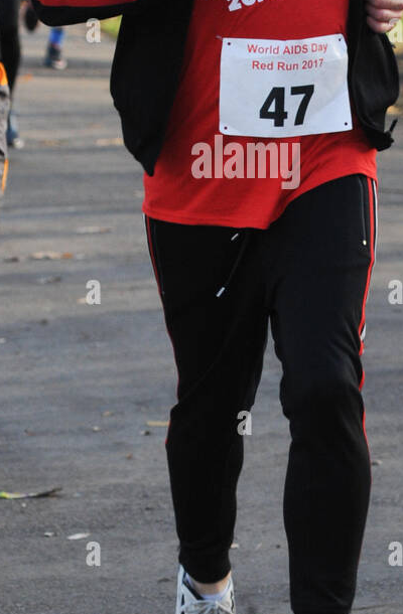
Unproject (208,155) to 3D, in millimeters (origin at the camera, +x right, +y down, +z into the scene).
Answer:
(13, -309, 4354)

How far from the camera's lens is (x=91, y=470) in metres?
6.71

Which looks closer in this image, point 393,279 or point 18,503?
point 18,503

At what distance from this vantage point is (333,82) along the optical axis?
432 centimetres

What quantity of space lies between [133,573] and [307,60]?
184 centimetres

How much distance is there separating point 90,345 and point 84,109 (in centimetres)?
722

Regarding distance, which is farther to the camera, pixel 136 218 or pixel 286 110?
pixel 136 218

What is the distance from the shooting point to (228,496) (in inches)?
180

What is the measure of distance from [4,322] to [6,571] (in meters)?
3.38

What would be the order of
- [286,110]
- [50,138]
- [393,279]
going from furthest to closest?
[50,138], [393,279], [286,110]

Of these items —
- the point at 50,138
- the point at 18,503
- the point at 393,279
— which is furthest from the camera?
the point at 50,138

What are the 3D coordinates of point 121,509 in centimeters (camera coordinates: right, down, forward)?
(-23, 59, 626)

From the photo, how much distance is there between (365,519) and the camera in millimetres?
4256

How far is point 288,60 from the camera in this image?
4264 mm

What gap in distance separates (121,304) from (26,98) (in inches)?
273

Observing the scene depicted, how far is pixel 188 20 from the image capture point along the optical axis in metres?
4.30

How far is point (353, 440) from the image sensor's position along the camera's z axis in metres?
4.23

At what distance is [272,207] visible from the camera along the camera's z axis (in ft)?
14.2

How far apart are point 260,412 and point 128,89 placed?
10.4ft

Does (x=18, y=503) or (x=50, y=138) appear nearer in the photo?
(x=18, y=503)

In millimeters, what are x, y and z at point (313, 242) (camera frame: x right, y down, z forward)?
(225, -130, 4280)

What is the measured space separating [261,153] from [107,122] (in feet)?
34.8

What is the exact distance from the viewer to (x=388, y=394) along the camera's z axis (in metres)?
7.61
